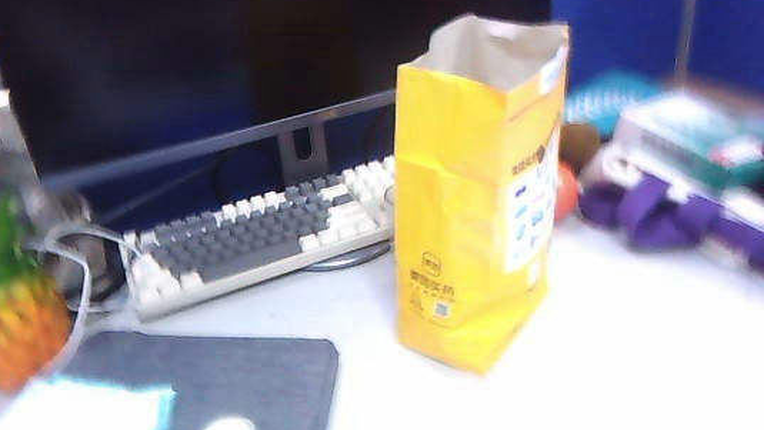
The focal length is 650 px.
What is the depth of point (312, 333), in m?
0.665
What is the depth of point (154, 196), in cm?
74.7
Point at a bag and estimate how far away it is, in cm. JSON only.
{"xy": [480, 102], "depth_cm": 45.4}
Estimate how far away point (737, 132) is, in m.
0.714
